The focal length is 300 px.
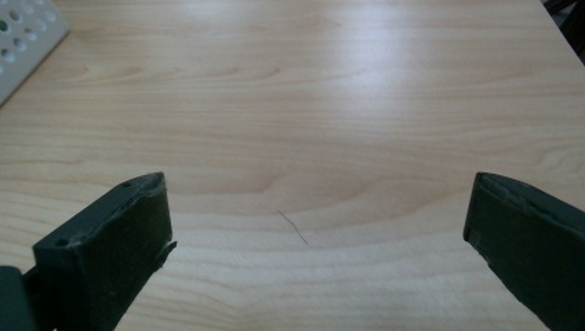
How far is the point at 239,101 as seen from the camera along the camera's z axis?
21.7 centimetres

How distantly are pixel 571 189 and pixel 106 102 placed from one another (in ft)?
1.001

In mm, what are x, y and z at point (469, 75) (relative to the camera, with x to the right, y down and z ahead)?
(127, -65, 213)

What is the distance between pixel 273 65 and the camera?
238mm

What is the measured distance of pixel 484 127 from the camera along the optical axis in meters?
0.186

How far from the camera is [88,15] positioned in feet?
1.023

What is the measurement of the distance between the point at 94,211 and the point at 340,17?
0.264 metres

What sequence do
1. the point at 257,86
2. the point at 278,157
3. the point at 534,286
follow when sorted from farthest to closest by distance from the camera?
the point at 257,86 > the point at 278,157 > the point at 534,286

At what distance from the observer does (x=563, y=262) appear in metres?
0.060

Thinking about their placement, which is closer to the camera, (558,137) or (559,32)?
(558,137)

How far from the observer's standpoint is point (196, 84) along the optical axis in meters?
0.232

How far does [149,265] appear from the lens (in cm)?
7.7

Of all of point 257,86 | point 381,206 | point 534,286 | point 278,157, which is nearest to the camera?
point 534,286

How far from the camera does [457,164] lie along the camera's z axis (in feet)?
0.565

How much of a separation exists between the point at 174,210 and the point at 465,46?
0.242 m

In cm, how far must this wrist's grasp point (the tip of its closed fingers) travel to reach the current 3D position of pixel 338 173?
6.6

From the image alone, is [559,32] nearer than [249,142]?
No

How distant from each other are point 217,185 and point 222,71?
4.21 inches

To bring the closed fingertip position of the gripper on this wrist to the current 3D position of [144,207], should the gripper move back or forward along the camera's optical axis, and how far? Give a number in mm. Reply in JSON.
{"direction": "back", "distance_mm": 38}

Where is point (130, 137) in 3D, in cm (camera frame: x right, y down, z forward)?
(-11.1, -1.9, 20.6)

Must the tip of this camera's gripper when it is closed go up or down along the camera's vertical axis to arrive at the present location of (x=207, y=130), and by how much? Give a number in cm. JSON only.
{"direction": "up", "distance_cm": 3.0}

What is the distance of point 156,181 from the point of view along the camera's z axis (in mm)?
83

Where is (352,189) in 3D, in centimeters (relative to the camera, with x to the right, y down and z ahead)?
(3.4, 1.4, 16.8)

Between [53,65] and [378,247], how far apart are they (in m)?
0.309

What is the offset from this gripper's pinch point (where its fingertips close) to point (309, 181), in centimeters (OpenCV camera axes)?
(0.1, 0.3, 6.1)

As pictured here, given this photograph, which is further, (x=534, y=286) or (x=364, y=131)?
(x=364, y=131)

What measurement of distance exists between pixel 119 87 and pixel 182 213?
137 mm
